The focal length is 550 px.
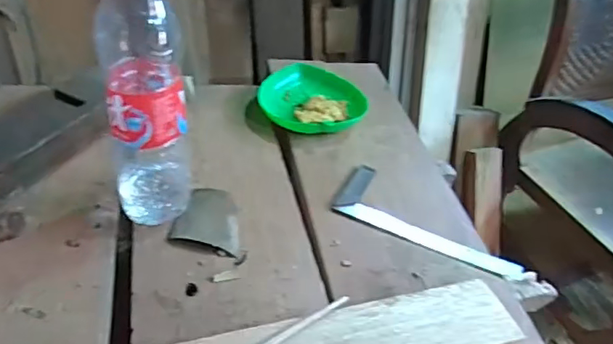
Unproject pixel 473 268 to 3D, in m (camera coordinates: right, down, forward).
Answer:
(0.206, 0.120, 0.674)

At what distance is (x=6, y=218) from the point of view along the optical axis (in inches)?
24.97

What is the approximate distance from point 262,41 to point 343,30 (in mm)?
188

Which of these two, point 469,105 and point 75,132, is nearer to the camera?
point 75,132

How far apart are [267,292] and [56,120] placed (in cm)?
38.3

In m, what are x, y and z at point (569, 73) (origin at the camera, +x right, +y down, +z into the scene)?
(0.616, -0.230, 1.280)

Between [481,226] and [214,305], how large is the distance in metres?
0.93

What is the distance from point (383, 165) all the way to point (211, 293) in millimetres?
360

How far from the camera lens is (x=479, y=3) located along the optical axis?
4.180 ft

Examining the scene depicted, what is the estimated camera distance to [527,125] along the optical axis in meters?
1.35

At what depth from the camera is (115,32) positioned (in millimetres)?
551

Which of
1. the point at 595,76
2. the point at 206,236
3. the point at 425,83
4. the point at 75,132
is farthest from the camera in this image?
the point at 595,76

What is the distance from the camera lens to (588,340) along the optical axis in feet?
4.24

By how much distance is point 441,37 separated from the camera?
120.3cm

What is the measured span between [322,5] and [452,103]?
380 millimetres

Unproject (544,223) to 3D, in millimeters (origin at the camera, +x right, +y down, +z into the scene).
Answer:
(734, 160, 1689)

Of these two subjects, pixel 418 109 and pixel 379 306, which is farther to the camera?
pixel 418 109

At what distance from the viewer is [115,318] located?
1.935ft

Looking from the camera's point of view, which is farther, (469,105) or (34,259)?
(469,105)

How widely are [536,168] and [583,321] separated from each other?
0.52 meters

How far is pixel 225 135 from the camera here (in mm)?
862

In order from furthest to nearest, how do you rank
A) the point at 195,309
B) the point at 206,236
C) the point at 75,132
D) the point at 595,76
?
the point at 595,76 → the point at 75,132 → the point at 206,236 → the point at 195,309

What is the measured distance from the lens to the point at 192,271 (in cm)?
62.6
